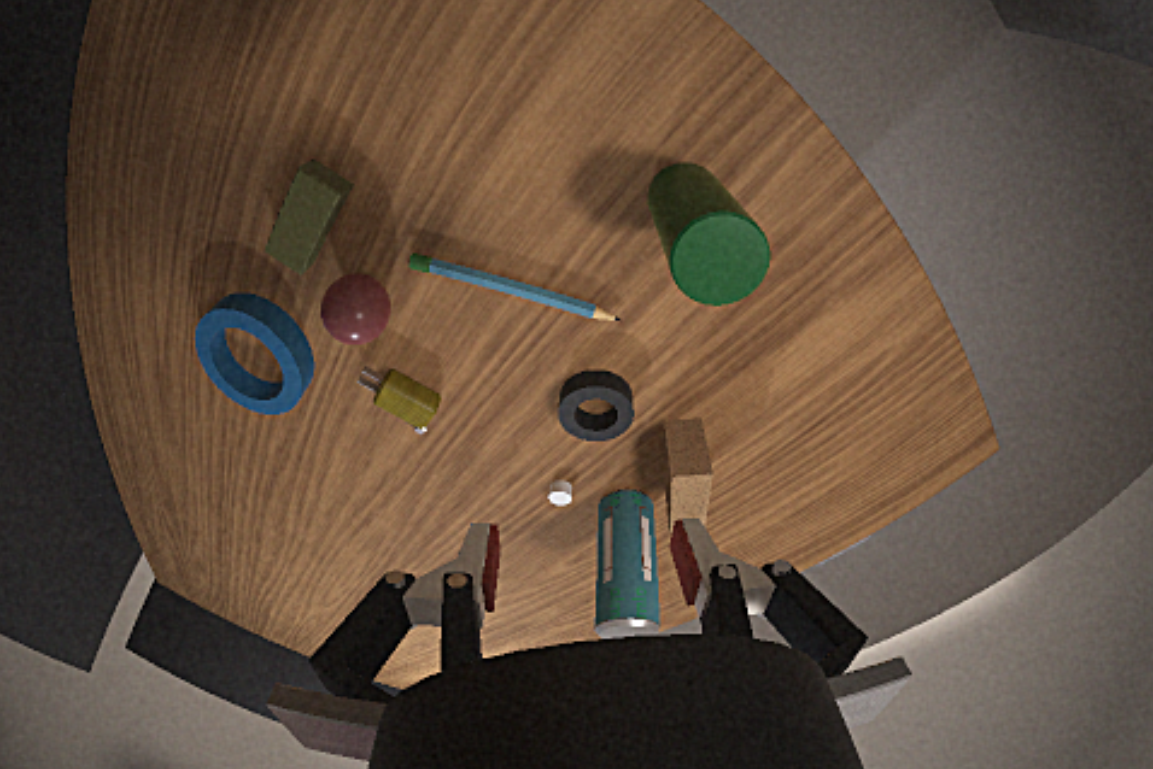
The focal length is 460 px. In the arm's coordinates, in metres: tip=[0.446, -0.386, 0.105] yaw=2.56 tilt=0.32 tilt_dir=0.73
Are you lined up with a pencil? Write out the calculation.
Pencil: pixel (507, 285)
Going straight down, the gripper lands at: (592, 247)
Error right in the image: about -0.051 m
Error up in the image: about -0.024 m
Image right, in the arm's axes = (cos(yaw), sin(yaw)) = (cos(2.56), sin(2.56)) = (-0.836, 0.549)
Image up, in the arm's axes = (-sin(yaw), cos(yaw)) = (-0.549, -0.836)
Move = error right * image right + error up * image up = -0.051 * (-0.836, 0.549) + (-0.024) * (-0.549, -0.836) = (0.056, -0.008) m
Target = tip + move = (0.446, -0.386) + (0.056, -0.008) = (0.502, -0.394) m
Length of the move = sqrt(0.056^2 + (-0.008)^2) = 0.057 m
Lined up (within 0.02 m)? 0.057 >= 0.02, so no
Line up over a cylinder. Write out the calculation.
Cylinder: pixel (707, 235)
Going straight down, the gripper lands at: (592, 247)
Error right in the image: about 0.044 m
Error up in the image: about 0.047 m
Image right, in the arm's axes = (cos(yaw), sin(yaw)) = (cos(2.56), sin(2.56)) = (-0.836, 0.549)
Image up, in the arm's axes = (-sin(yaw), cos(yaw)) = (-0.549, -0.836)
Move = error right * image right + error up * image up = 0.044 * (-0.836, 0.549) + 0.047 * (-0.549, -0.836) = (-0.063, -0.015) m
Target = tip + move = (0.446, -0.386) + (-0.063, -0.015) = (0.383, -0.401) m
Length of the move = sqrt((-0.063)^2 + (-0.015)^2) = 0.065 m
Lined up already (within 0.02 m)? 0.065 >= 0.02, so no
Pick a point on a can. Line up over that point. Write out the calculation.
Can: pixel (625, 567)
Going straight down, the gripper lands at: (592, 247)
Error right in the image: about 0.042 m
Error up in the image: about -0.227 m
Image right, in the arm's axes = (cos(yaw), sin(yaw)) = (cos(2.56), sin(2.56)) = (-0.836, 0.549)
Image up, in the arm's axes = (-sin(yaw), cos(yaw)) = (-0.549, -0.836)
Move = error right * image right + error up * image up = 0.042 * (-0.836, 0.549) + (-0.227) * (-0.549, -0.836) = (0.090, 0.213) m
Target = tip + move = (0.446, -0.386) + (0.090, 0.213) = (0.536, -0.173) m
Length of the move = sqrt(0.090^2 + 0.213^2) = 0.231 m
Lined up already (within 0.02 m)? 0.231 >= 0.02, so no
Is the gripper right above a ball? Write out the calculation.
Ball: pixel (355, 309)
Going straight down, the gripper lands at: (592, 247)
Error right in the image: about -0.140 m
Error up in the image: about -0.022 m
Image right, in the arm's axes = (cos(yaw), sin(yaw)) = (cos(2.56), sin(2.56)) = (-0.836, 0.549)
Image up, in the arm's axes = (-sin(yaw), cos(yaw)) = (-0.549, -0.836)
Move = error right * image right + error up * image up = -0.140 * (-0.836, 0.549) + (-0.022) * (-0.549, -0.836) = (0.129, -0.058) m
Target = tip + move = (0.446, -0.386) + (0.129, -0.058) = (0.575, -0.444) m
Length of the move = sqrt(0.129^2 + (-0.058)^2) = 0.141 m
Lined up (within 0.02 m)? 0.141 >= 0.02, so no
